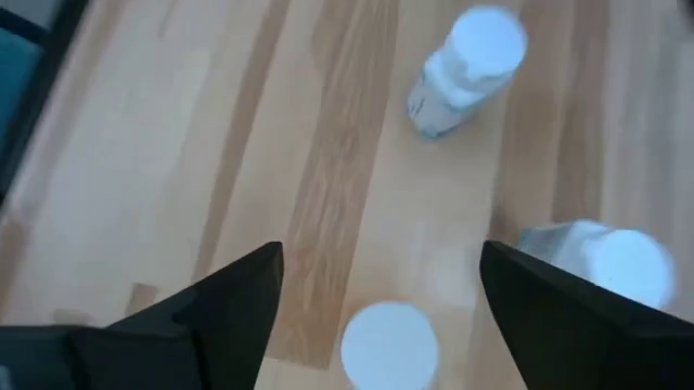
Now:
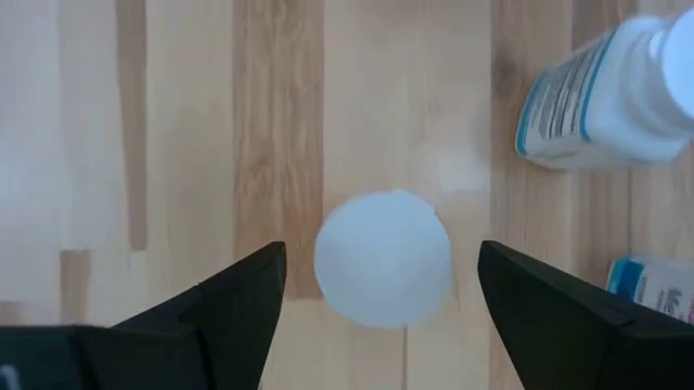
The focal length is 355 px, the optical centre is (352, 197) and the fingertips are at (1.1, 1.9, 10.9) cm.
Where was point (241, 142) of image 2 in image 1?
[295, 229]
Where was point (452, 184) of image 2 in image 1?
[447, 299]
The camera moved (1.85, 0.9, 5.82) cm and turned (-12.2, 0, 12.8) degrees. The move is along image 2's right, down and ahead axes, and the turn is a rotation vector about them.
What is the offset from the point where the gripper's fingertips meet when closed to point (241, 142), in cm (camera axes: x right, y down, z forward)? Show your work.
Match in image 1: (295, 229)
Lens distortion: small
Without the rotation = (295, 229) rotated by (12.2, 0, -12.8) degrees = (295, 166)
Shift in x = 295 - 241 = 54 px
Pixels from centre = 295 - 352 = -57 px
Depth = (focal length * move right - pixels from centre * move ahead) / shift = (355 * 1.85 - (-57) * 5.82) / 54 = (656.75 - (-331.74)) / 54 = 988.49 / 54 = 18.3 cm
Right of the camera = (x - centre x) * depth / focal length = (241 - 352) * 18.3 / 355 = -5.7 cm
Down from the camera = (y - centre y) * depth / focal length = (142 - 197) * 18.3 / 355 = -2.8 cm
Offset = (right, down, depth) - fingertips = (-5.7, -2.8, 18.3) - (1.1, 1.9, 10.9) = (-6.8, -4.7, 7.4) cm
If I closed now, would that point be between the fingertips? no
